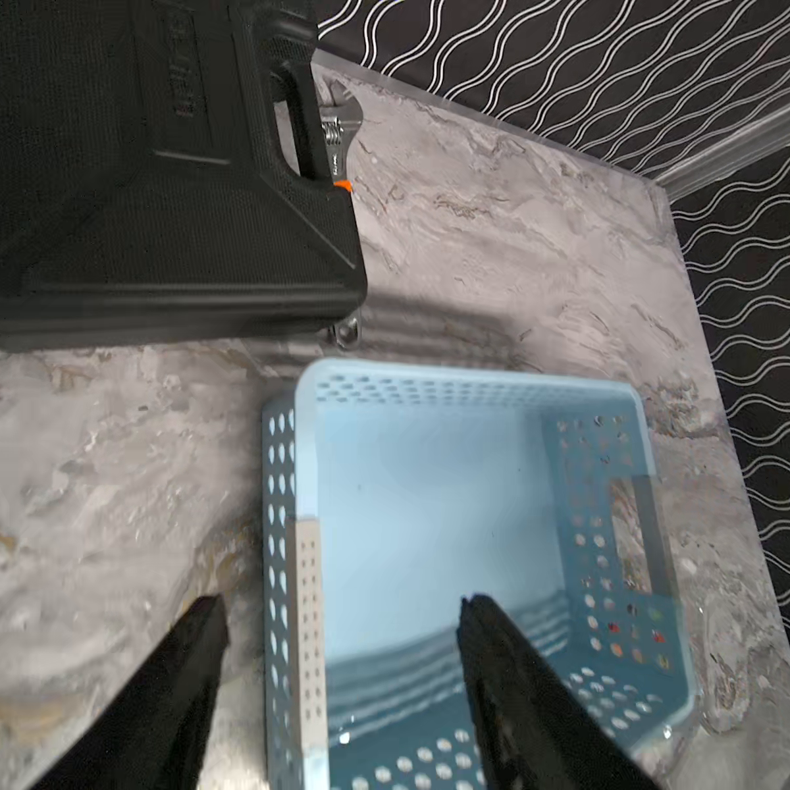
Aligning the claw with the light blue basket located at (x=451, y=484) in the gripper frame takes 7.7 cm to the right and 13.0 cm down.
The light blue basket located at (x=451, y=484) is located 25.4 cm from the end effector's fingertips.
